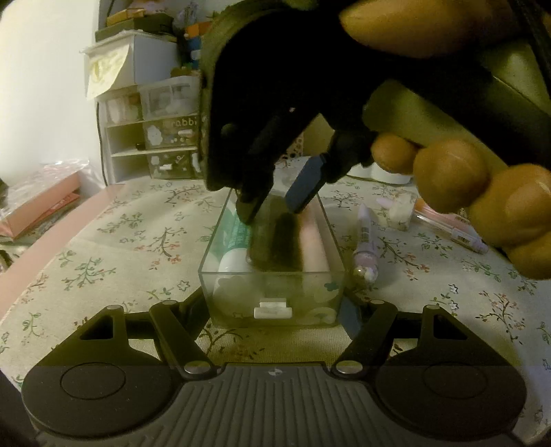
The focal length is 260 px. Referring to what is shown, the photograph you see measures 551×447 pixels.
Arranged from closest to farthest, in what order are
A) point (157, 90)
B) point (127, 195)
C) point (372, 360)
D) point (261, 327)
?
1. point (372, 360)
2. point (261, 327)
3. point (157, 90)
4. point (127, 195)

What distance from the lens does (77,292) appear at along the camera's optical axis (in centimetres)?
15.4

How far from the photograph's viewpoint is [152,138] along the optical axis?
0.315 meters

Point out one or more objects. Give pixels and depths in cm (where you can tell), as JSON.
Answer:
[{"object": "pink pen", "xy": [311, 240]}, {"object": "teal-and-white tube", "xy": [234, 240]}, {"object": "dark olive pen", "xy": [275, 240], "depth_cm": 14.3}]

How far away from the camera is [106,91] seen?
226 millimetres

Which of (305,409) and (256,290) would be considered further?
(256,290)

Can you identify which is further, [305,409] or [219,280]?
[219,280]

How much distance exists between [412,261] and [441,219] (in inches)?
3.37

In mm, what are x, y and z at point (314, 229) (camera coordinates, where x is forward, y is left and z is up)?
(155, -24, 1)

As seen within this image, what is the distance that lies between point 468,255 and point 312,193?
0.548ft

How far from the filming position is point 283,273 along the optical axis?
0.369ft

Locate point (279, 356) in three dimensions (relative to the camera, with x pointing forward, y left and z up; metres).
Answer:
(0.125, -0.002, -0.066)

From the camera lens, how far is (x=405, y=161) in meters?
0.069

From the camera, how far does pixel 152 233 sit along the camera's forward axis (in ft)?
0.731

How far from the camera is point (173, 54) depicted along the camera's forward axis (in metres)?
0.302

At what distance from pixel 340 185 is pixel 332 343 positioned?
9.52 inches

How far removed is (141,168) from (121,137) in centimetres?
6.4

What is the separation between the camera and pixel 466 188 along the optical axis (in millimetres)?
49
